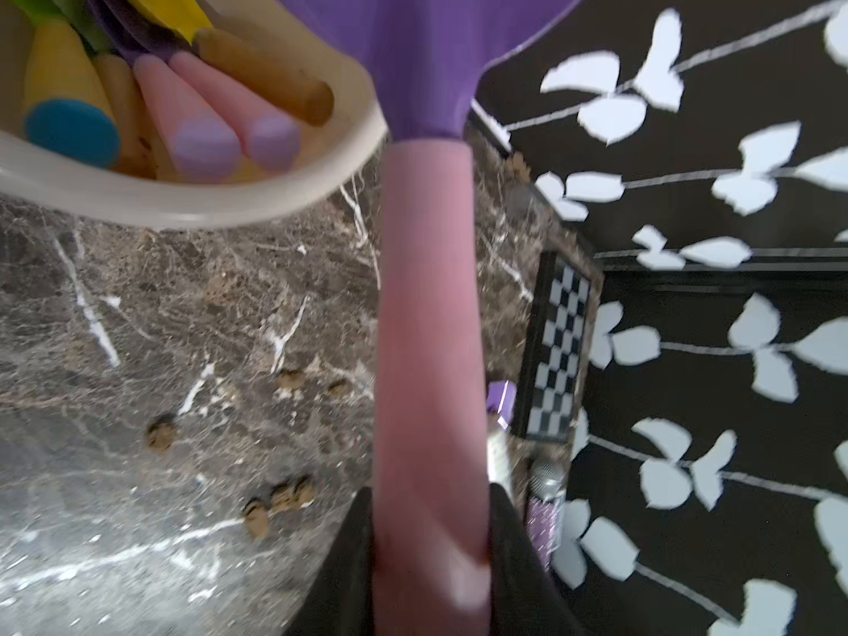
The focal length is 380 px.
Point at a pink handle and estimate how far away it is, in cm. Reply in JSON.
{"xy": [433, 577], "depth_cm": 6.6}
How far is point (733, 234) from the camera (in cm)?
62.2
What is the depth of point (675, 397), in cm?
72.1
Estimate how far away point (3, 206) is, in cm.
22.4
